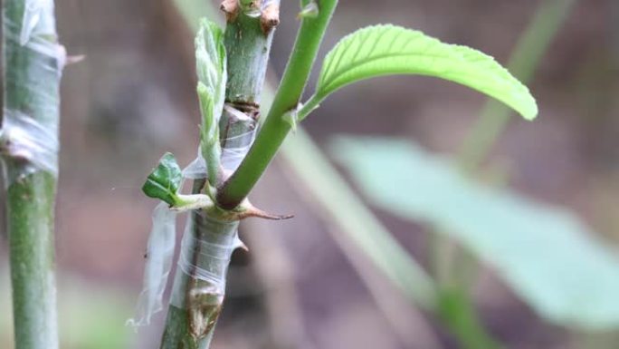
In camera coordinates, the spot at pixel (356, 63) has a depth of 0.278 m.
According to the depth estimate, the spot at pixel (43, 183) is 0.323 m from the camera.
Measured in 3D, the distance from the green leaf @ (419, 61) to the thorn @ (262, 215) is 0.048 m.
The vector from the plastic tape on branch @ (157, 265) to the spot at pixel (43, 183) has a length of 0.037 m.
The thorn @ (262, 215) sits 0.277 m from the camera.
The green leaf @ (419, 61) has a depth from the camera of 0.278 m.
